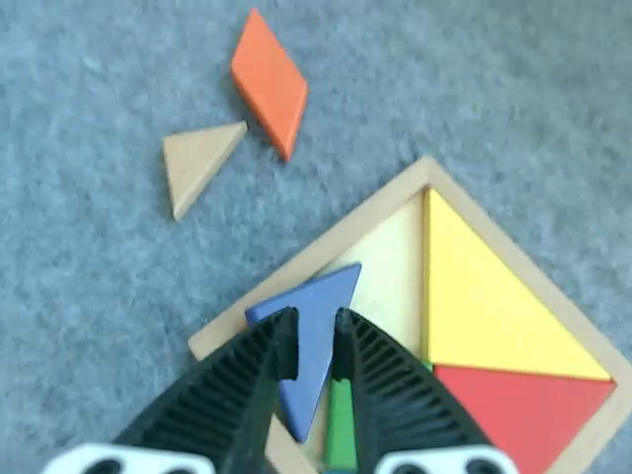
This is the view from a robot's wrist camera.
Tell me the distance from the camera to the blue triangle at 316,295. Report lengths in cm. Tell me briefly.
About 16.7 cm.
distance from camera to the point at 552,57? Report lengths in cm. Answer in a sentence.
It's about 23.4 cm away.
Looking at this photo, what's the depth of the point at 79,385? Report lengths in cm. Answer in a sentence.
The depth is 15.9 cm.
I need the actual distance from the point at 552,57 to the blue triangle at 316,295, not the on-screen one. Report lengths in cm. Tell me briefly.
Roughly 18.1 cm in a straight line.
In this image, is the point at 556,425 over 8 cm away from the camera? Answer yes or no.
Yes.
